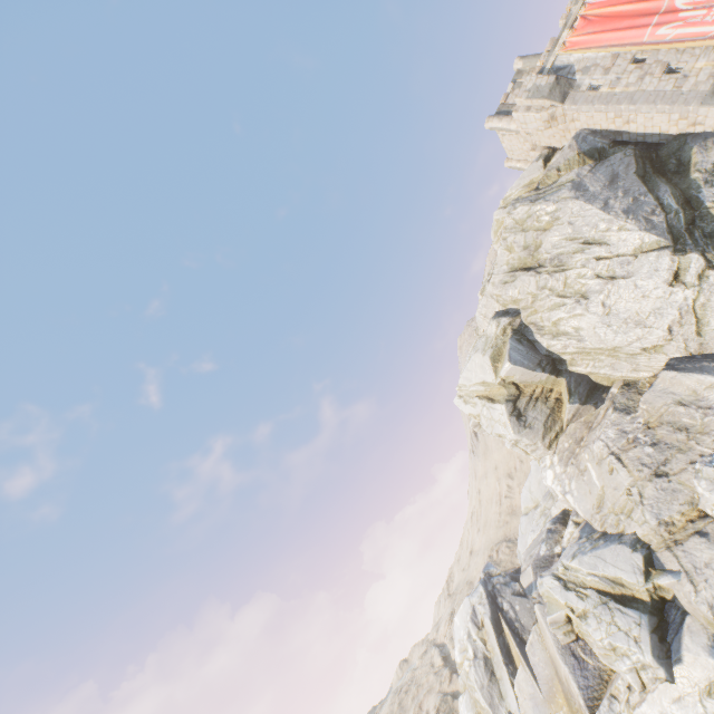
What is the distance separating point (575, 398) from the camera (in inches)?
833

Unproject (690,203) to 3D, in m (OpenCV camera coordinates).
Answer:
(16.38, -7.55, 17.56)

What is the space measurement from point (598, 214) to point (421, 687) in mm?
42862

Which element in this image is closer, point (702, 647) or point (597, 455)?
point (702, 647)

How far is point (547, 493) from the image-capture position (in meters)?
27.1

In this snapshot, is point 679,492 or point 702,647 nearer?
point 702,647

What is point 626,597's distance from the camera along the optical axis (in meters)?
14.6

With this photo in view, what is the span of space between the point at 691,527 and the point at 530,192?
2004 cm

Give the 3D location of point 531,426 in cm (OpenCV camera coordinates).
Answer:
(1152, 460, 2355)

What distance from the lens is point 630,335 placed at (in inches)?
716

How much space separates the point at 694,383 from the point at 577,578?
10193mm

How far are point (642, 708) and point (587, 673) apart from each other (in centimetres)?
243

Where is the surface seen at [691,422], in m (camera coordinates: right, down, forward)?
(14.61, 2.85, 15.61)

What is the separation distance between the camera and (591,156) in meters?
21.6

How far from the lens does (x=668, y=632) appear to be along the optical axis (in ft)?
43.3

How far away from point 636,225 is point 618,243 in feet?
3.32

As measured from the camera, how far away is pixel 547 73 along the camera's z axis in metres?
22.0

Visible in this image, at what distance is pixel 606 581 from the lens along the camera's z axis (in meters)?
15.2

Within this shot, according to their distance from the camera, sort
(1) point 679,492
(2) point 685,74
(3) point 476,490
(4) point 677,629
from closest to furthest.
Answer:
1. (4) point 677,629
2. (1) point 679,492
3. (2) point 685,74
4. (3) point 476,490

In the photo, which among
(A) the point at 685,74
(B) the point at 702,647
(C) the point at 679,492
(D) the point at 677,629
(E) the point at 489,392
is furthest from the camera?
(E) the point at 489,392

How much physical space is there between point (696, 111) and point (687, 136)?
1.57 meters

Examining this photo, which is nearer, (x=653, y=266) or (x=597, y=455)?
(x=653, y=266)

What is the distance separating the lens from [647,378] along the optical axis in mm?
18625
